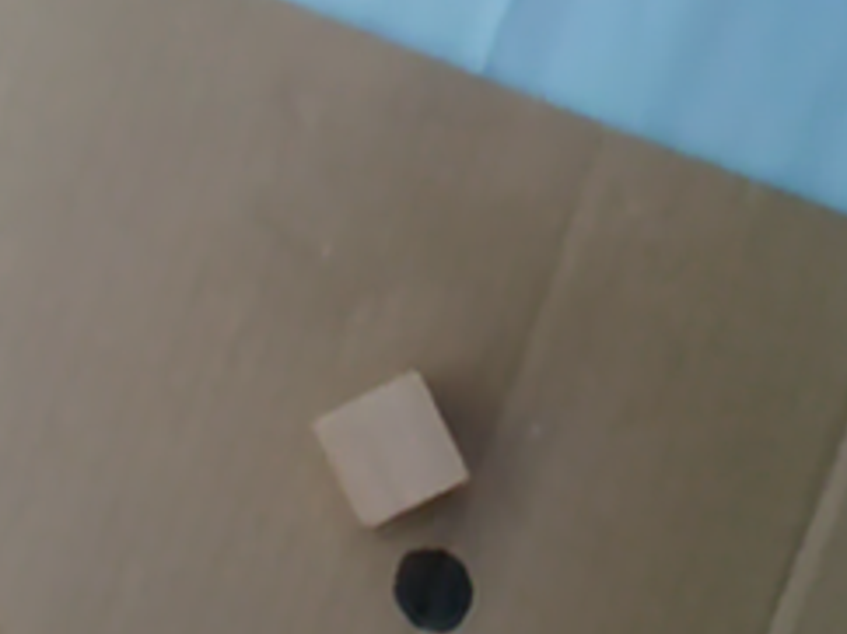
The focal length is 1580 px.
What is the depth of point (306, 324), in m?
0.411
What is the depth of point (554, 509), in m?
0.411
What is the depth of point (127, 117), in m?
0.410
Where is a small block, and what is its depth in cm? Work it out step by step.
Position in the image: (393, 457)
Edge pixels: (365, 398), (419, 507)
Apparent size = √((419 - 365)² + (507 - 398)²) = 122 px
Physical size ≈ 3.0 cm
Depth = focal length · physical size / apparent size = 1580 · 3.0 / 122 = 38.9 cm
